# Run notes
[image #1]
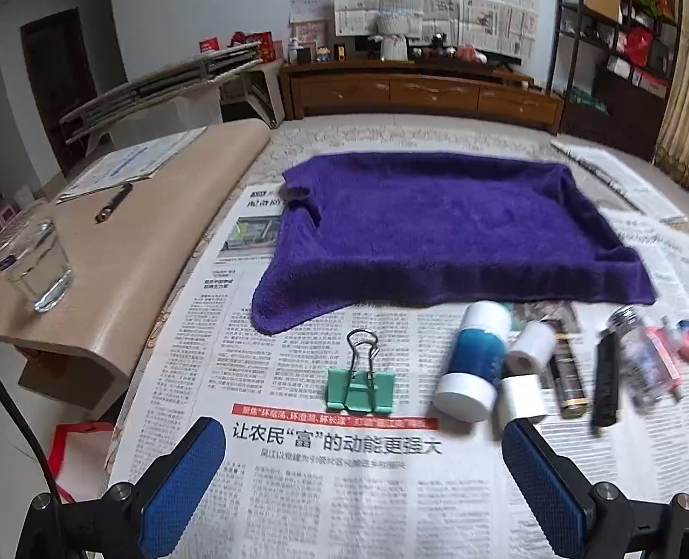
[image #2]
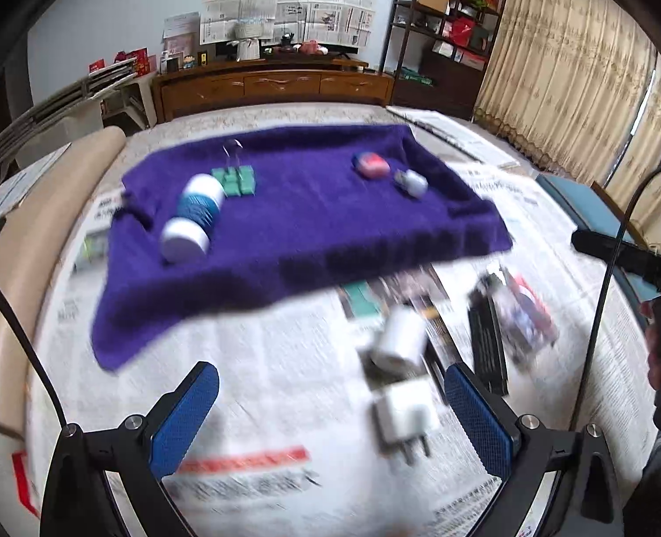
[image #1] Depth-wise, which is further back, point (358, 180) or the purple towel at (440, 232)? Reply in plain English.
Between point (358, 180) and the purple towel at (440, 232), the greater distance from the camera belongs to point (358, 180).
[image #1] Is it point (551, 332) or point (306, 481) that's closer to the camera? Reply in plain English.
The nearer to the camera, of point (551, 332) and point (306, 481), is point (306, 481).
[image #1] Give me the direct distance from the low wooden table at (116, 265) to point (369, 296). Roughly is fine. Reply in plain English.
The distance separating the low wooden table at (116, 265) and point (369, 296) is roughly 9 inches.
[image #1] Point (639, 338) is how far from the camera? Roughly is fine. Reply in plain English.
Point (639, 338) has a depth from the camera of 7 inches.
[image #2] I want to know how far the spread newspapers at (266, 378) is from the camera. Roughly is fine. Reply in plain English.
The camera sees the spread newspapers at (266, 378) at a depth of 6 inches.
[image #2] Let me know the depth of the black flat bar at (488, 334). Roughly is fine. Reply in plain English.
Seen from the camera, the black flat bar at (488, 334) lies at a depth of 6 inches.
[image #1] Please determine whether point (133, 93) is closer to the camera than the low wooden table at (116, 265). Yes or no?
No.
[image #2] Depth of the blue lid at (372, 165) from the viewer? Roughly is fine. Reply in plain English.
The distance between the lens and the blue lid at (372, 165) is 11 inches.
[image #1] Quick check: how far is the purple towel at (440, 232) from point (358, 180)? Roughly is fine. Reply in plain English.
The direct distance between the purple towel at (440, 232) and point (358, 180) works out to 5 inches.
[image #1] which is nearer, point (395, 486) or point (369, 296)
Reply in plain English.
Of point (395, 486) and point (369, 296), the camera is closer to point (395, 486).
